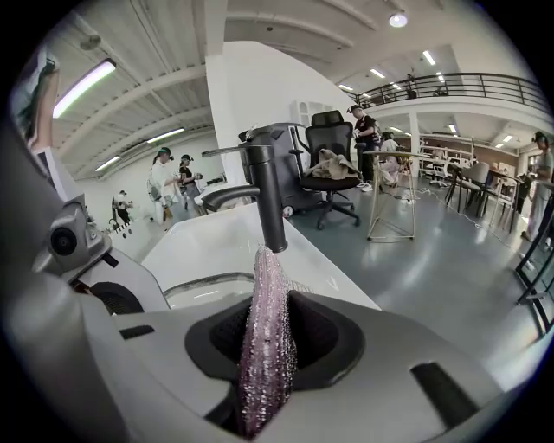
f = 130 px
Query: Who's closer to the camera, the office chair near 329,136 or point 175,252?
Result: point 175,252
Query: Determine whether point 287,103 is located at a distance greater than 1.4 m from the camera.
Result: Yes.
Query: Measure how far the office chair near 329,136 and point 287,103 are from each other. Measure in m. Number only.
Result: 1.77
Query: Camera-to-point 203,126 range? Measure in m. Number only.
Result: 3.14
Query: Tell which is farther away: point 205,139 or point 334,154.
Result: point 205,139
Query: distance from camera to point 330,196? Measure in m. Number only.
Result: 1.19
